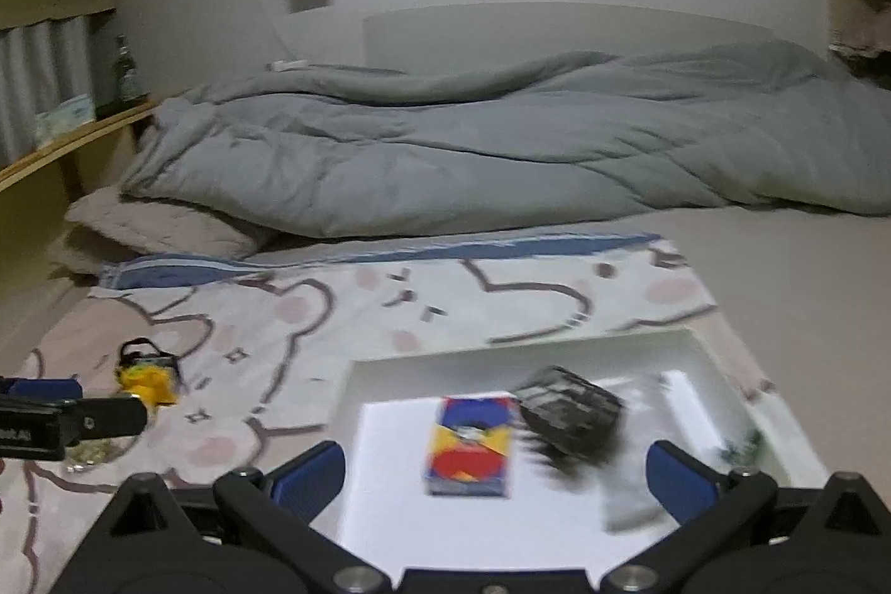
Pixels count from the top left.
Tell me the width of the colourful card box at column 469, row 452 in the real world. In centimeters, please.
6.2 cm
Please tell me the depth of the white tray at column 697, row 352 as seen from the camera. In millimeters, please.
398 mm
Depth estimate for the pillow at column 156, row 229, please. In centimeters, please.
64.5 cm
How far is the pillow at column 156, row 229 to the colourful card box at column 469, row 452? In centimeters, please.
70.3 cm
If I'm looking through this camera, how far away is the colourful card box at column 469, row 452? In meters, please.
0.343 m
